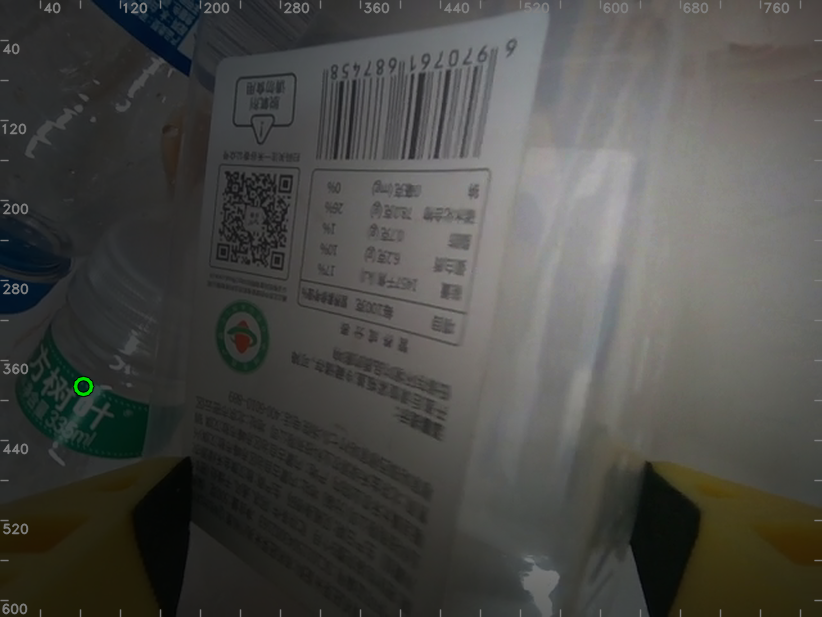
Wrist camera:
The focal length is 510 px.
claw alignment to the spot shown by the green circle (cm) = left 7, up 1
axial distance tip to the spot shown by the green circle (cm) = 2
